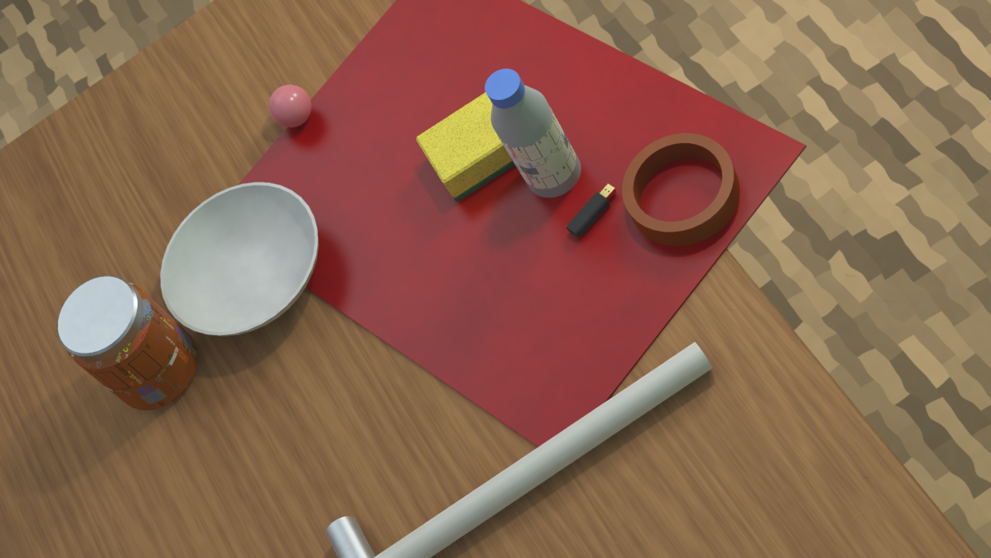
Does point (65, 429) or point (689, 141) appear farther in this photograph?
point (65, 429)

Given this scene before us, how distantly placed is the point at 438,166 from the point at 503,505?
0.319m

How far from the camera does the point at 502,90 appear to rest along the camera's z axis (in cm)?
143.8

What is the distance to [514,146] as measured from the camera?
1478mm

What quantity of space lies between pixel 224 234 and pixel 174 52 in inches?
9.78

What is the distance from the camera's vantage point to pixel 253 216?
162.9 centimetres

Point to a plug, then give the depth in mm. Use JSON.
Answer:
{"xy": [590, 212], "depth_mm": 1511}

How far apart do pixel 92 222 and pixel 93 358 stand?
251 millimetres

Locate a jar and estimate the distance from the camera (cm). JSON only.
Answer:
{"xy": [127, 342], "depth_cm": 149.6}

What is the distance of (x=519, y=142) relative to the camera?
1471 millimetres

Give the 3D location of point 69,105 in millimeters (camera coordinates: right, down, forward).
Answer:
(-429, -175, 1795)

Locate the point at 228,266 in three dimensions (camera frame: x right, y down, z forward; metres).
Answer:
(-0.243, -0.011, 1.621)

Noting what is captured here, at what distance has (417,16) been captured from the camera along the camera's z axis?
1.694m

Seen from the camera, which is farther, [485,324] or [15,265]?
[15,265]

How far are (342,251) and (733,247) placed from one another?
0.834 m

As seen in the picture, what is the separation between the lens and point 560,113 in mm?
1585

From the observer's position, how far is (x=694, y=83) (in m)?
2.440

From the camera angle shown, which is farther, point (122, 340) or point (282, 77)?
point (282, 77)

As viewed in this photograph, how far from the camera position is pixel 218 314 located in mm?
1596
